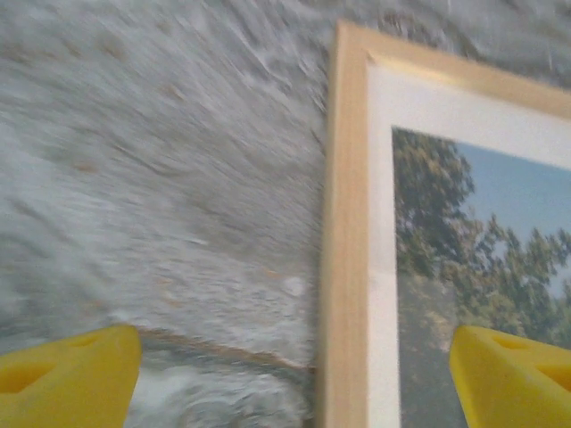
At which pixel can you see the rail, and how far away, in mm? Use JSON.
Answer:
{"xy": [343, 223], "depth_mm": 197}

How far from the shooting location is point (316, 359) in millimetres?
175

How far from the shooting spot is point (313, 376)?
0.17 meters

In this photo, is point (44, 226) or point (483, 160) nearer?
point (44, 226)

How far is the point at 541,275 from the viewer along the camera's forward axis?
0.23 meters

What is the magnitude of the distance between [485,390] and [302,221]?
129mm

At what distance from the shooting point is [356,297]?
18.7cm

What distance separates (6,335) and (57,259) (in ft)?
0.11

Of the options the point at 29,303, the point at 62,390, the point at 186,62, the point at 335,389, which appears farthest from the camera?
the point at 186,62

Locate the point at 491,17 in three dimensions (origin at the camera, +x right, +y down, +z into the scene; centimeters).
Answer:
(17.7, -17.4, 30.5)

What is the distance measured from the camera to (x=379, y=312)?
0.620ft

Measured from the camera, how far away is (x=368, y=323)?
185 mm

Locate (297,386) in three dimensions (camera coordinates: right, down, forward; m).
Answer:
(0.004, 0.082, 0.167)

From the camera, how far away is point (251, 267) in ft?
0.59

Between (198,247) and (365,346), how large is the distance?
0.10m

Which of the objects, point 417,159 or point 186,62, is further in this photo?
point 417,159

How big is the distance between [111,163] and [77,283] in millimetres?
61

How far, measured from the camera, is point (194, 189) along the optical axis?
0.18 m
